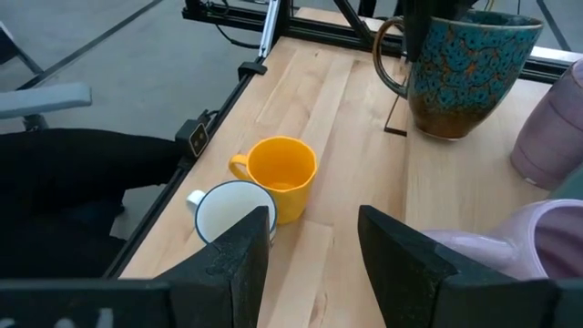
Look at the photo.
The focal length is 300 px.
Picture this frame reflected across its horizontal center line. On which side of the yellow mug at (280, 164), right or left, does the patterned mug at (476, 48) land?
[a] left
[b] right
b
In this frame rotated by 180 degrees, is the yellow mug at (280, 164) to the left or right of the patterned mug at (476, 48)?
[a] left
[b] right
b
Would the patterned mug at (476, 48) lead if the patterned mug at (476, 48) and the yellow mug at (280, 164) got reeled in toward the camera together?
[a] yes
[b] no
a
